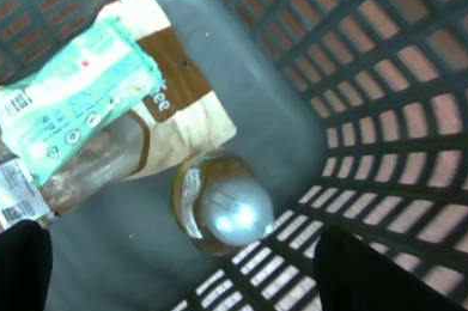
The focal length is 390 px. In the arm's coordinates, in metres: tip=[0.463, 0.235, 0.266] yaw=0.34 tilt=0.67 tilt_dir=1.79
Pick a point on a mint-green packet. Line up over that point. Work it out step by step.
Mint-green packet: at (101, 74)
Going straight down, the gripper lands at: (150, 202)
Gap right in the picture: about -0.040 m
Gap up in the picture: about 0.095 m
Picture right, in the arm's axes = (cos(yaw), sin(yaw)) = (cos(0.34), sin(0.34)) = (0.943, 0.333)
Picture up, in the arm's axes = (-sin(yaw), cos(yaw)) = (-0.333, 0.943)
Move = gap right * picture right + gap up * picture up = -0.040 * (0.943, 0.333) + 0.095 * (-0.333, 0.943) = (-0.069, 0.076) m
New position = tip + move = (0.463, 0.235) + (-0.069, 0.076) = (0.394, 0.311) m
Length of the move = sqrt((-0.069)^2 + 0.076^2) = 0.103 m
Lined up before moving (within 0.02 m)? 0.103 >= 0.02, so no
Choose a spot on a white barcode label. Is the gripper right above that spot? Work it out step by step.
White barcode label: at (16, 199)
Going straight down, the gripper lands at: (150, 202)
Gap right in the picture: about -0.101 m
Gap up in the picture: about 0.004 m
Picture right, in the arm's axes = (cos(yaw), sin(yaw)) = (cos(0.34), sin(0.34)) = (0.943, 0.333)
Picture up, in the arm's axes = (-sin(yaw), cos(yaw)) = (-0.333, 0.943)
Move = gap right * picture right + gap up * picture up = -0.101 * (0.943, 0.333) + 0.004 * (-0.333, 0.943) = (-0.097, -0.030) m
New position = tip + move = (0.463, 0.235) + (-0.097, -0.030) = (0.366, 0.205) m
Length of the move = sqrt((-0.097)^2 + (-0.030)^2) = 0.102 m
Lined up (within 0.02 m)? 0.102 >= 0.02, so no
